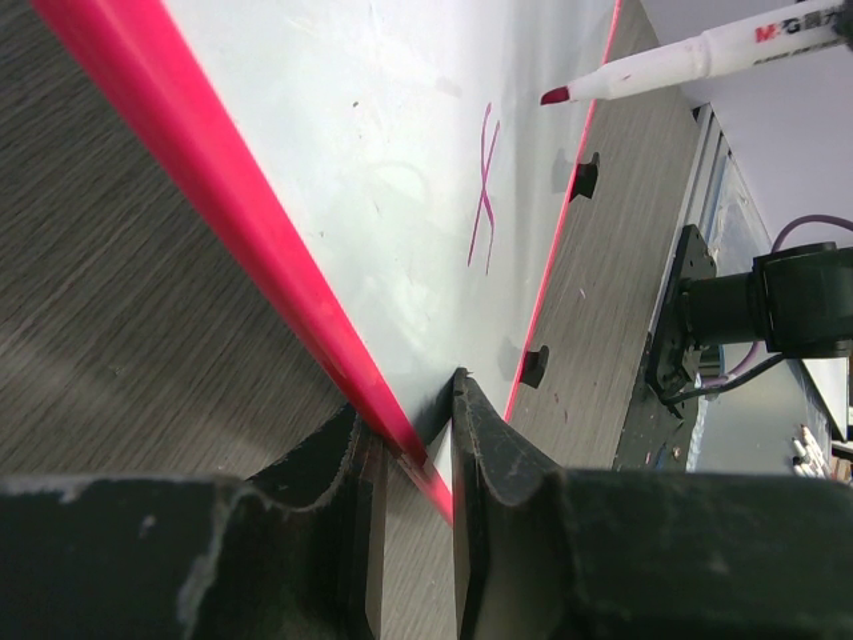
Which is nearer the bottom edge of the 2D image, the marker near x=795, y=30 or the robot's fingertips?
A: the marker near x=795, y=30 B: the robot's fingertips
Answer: B
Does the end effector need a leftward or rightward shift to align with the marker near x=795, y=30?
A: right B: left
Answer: A
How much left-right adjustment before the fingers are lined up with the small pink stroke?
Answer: 1.8cm right
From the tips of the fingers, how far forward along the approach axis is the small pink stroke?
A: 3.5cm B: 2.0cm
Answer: A
